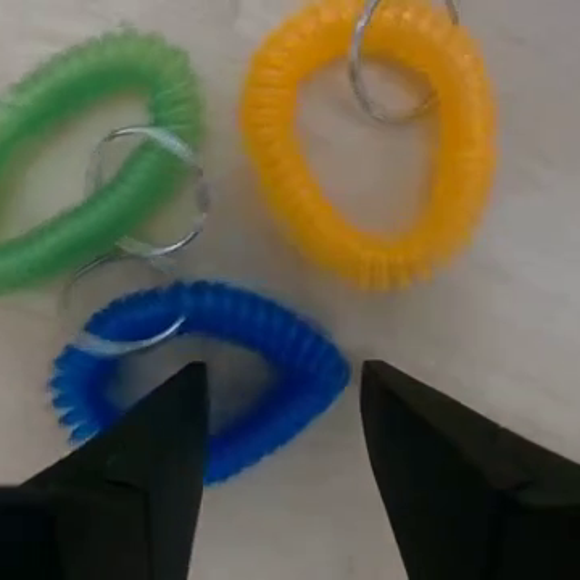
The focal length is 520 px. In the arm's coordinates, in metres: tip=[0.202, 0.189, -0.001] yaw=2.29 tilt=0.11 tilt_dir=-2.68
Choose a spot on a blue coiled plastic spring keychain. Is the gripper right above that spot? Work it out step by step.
Blue coiled plastic spring keychain: pixel (219, 311)
Spot straight below the gripper: (281, 381)
Error right in the picture ≈ -0.013 m
Error up in the picture ≈ 0.018 m
Picture right, in the arm's axes = (cos(yaw), sin(yaw)) = (cos(2.29), sin(2.29)) = (-0.659, 0.752)
Picture up, in the arm's axes = (-sin(yaw), cos(yaw)) = (-0.752, -0.659)
Move = error right × picture right + error up × picture up = -0.013 × (-0.659, 0.752) + 0.018 × (-0.752, -0.659) = (-0.005, -0.022) m
Goal = tip + move = (0.202, 0.189) + (-0.005, -0.022) = (0.197, 0.167) m
Distance to move = √((-0.005)² + (-0.022)²) = 0.023 m
Lined up (within 0.02 m)? 0.023 ≥ 0.02, so no
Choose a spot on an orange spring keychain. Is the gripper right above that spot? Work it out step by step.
Orange spring keychain: pixel (410, 37)
Spot straight below the gripper: (281, 381)
Error right in the picture ≈ 0.020 m
Error up in the picture ≈ 0.066 m
Picture right, in the arm's axes = (cos(yaw), sin(yaw)) = (cos(2.29), sin(2.29)) = (-0.659, 0.752)
Picture up, in the arm's axes = (-sin(yaw), cos(yaw)) = (-0.752, -0.659)
Move = error right × picture right + error up × picture up = 0.020 × (-0.659, 0.752) + 0.066 × (-0.752, -0.659) = (-0.063, -0.028) m
Goal = tip + move = (0.202, 0.189) + (-0.063, -0.028) = (0.139, 0.161) m
Distance to move = √((-0.063)² + (-0.028)²) = 0.069 m
Lined up (within 0.02 m)? 0.069 ≥ 0.02, so no
